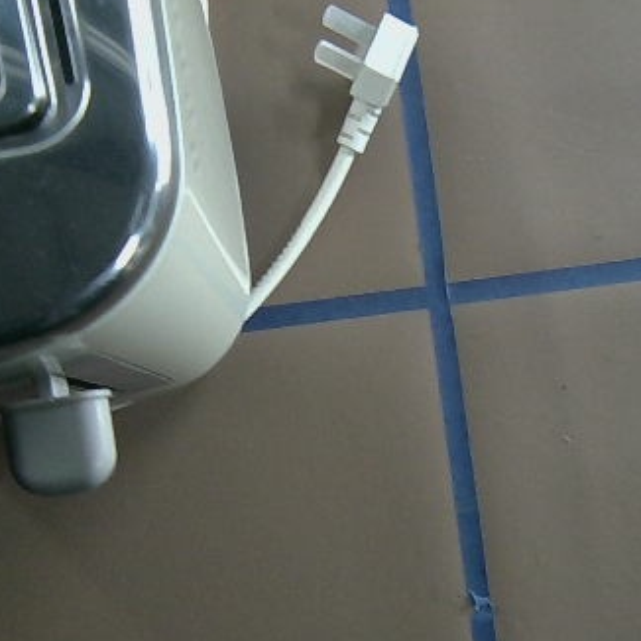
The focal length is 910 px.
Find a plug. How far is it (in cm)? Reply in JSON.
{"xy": [376, 59], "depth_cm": 36.0}
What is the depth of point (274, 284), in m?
0.383
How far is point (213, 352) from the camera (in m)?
0.335
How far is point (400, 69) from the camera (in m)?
0.364
